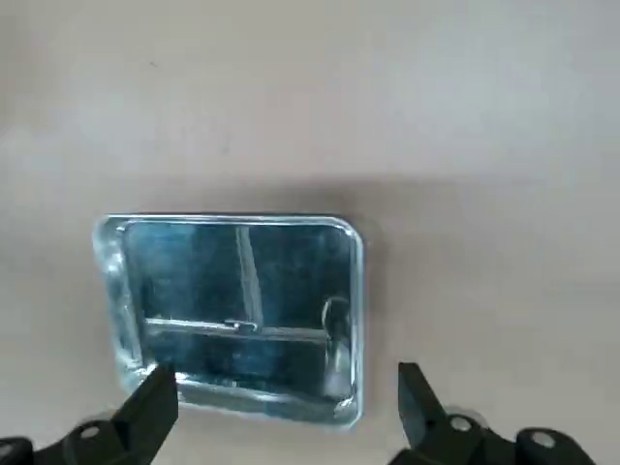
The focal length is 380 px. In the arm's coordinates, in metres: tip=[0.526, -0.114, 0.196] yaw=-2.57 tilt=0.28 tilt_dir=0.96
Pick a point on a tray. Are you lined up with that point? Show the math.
Tray: at (232, 314)
Going straight down, the gripper lands at: (355, 251)
Offset right in the picture ≈ -0.124 m
Offset up in the picture ≈ -0.072 m
Picture right, in the arm's axes = (cos(yaw), sin(yaw)) = (cos(-2.57), sin(-2.57)) = (-0.841, -0.541)
Picture up, in the arm's axes = (-sin(yaw), cos(yaw)) = (0.541, -0.841)
Move = offset right × picture right + offset up × picture up = -0.124 × (-0.841, -0.541) + (-0.072) × (0.541, -0.841) = (0.065, 0.128) m
Target = tip + move = (0.526, -0.114) + (0.065, 0.128) = (0.591, 0.014) m
Distance to move = √(0.065² + 0.128²) = 0.144 m
Lined up (within 0.02 m)? 0.144 ≥ 0.02, so no
